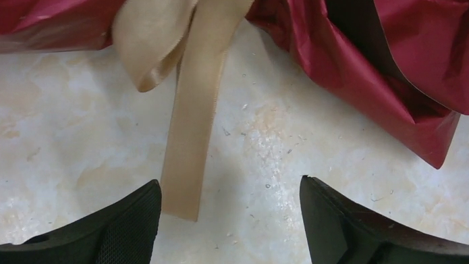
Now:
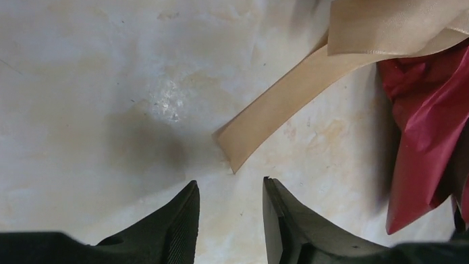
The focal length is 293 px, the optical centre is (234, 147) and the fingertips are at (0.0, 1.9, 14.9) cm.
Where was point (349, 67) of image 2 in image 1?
[217, 63]
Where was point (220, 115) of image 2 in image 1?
[126, 187]
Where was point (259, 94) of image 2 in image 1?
[162, 148]
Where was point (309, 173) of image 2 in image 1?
[269, 171]
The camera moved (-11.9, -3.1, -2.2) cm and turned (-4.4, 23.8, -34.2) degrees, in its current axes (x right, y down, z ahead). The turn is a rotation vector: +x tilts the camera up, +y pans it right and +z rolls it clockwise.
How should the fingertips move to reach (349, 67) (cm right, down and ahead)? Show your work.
Match in image 1: (217, 63)
Lens distortion: small
Without the rotation = (217, 63) rotated by (4.4, -23.8, 34.2) degrees = (156, -1)
Parallax in x = 156 − 349 = -193 px
Pixels from centre = 156 − 234 = -78 px
Depth = (focal length × move right − pixels from centre × move ahead) / parallax = (293 × (-11.9) − (-78) × (-2.2)) / (-193) = (-3486.7 − 171.6) / (-193) = -3658.3 / (-193) = 19.0 cm
Right of the camera = (x − centre x) × depth / focal length = (349 − 234) × 19.0 / 293 = 7.5 cm
Down from the camera = (y − centre y) × depth / focal length = (67 − 147) × 19.0 / 293 = -5.2 cm
From the fingertips = (right, down, depth) − fingertips = (7.5, -5.2, 19.0) − (0.0, 1.9, 14.9) = (7.5, -7.1, 4.1) cm
Would the fingertips close on that exact spot? no
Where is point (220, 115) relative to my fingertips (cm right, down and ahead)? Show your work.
Match in image 1: (126, 187)
Lens distortion: small
Without the rotation = (126, 187) rotated by (4.4, -23.8, 34.2) degrees = (-39, 43)
Parallax in x = -39 − 220 = -259 px
Pixels from centre = -39 − 234 = -273 px
Depth = (focal length × move right − pixels from centre × move ahead) / parallax = (293 × (-11.9) − (-273) × (-2.2)) / (-259) = (-3486.7 − 600.6) / (-259) = -4087.3 / (-259) = 15.8 cm
Right of the camera = (x − centre x) × depth / focal length = (220 − 234) × 15.8 / 293 = -0.8 cm
Down from the camera = (y − centre y) × depth / focal length = (115 − 147) × 15.8 / 293 = -1.7 cm
From the fingertips = (right, down, depth) − fingertips = (-0.8, -1.7, 15.8) − (0.0, 1.9, 14.9) = (-0.8, -3.6, 0.9) cm
Would the fingertips close on that exact spot? no
